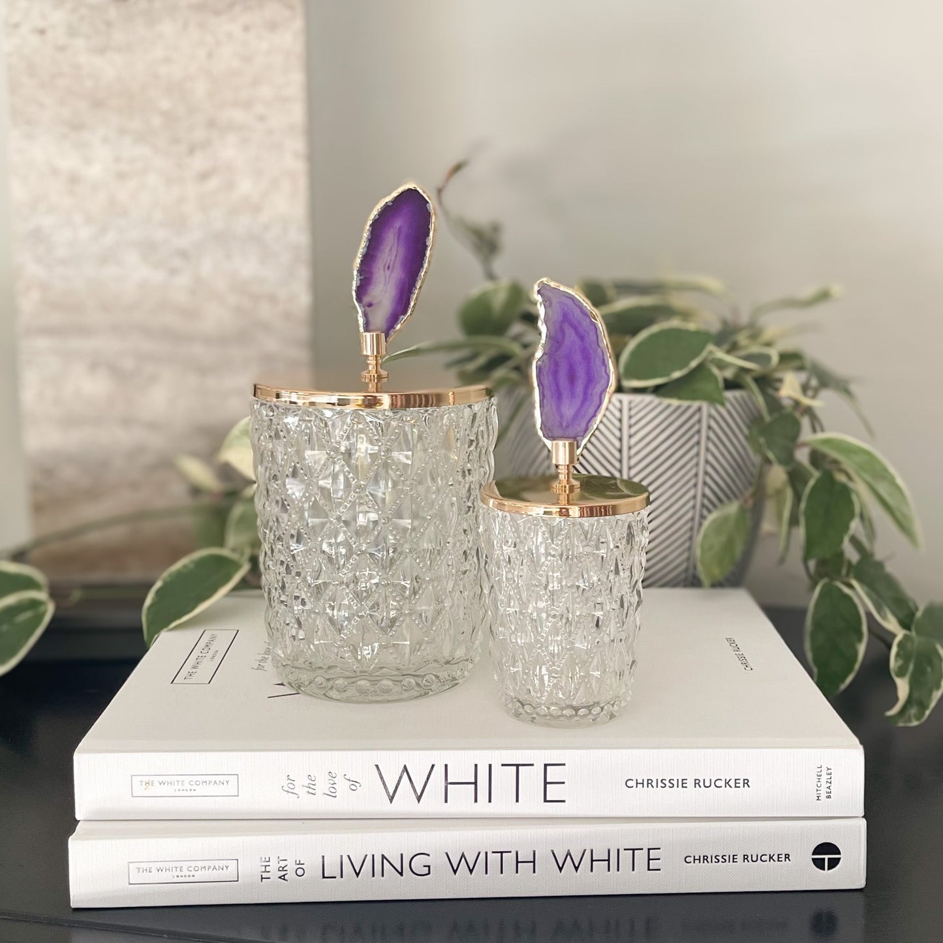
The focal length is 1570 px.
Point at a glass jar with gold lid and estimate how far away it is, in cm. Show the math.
Location: (372, 502)
Edge pixels: (365, 699), (395, 193)
Apparent size = √((395 - 365)² + (699 - 193)²) = 507 px
Real size ≈ 19.0 cm
Distance from the camera = focal length × real size / apparent size = 1570 × 19.0 / 507 = 58.8 cm
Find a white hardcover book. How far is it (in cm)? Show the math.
Location: (453, 858)
Edge pixels: (69, 864), (861, 853)
Apparent size = √((861 - 69)² + (864 - 853)²) = 792 px
Real size ≈ 27.0 cm
Distance from the camera = focal length × real size / apparent size = 1570 × 27.0 / 792 = 53.5 cm
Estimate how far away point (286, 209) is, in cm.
77.7
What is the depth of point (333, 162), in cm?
86.6
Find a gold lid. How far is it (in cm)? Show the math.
Location: (372, 398)
Edge pixels: (254, 394), (487, 396)
Apparent size = √((487 - 254)² + (396 - 394)²) = 233 px
Real size ≈ 8.5 cm
Distance from the camera = focal length × real size / apparent size = 1570 × 8.5 / 233 = 57.3 cm
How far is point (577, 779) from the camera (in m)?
0.54
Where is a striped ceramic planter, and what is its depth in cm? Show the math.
Location: (658, 461)
Edge pixels: (502, 421), (758, 502)
Apparent size = √((758 - 502)² + (502 - 421)²) = 269 px
Real size ≈ 12.3 cm
Distance from the camera = focal length × real size / apparent size = 1570 × 12.3 / 269 = 71.8 cm
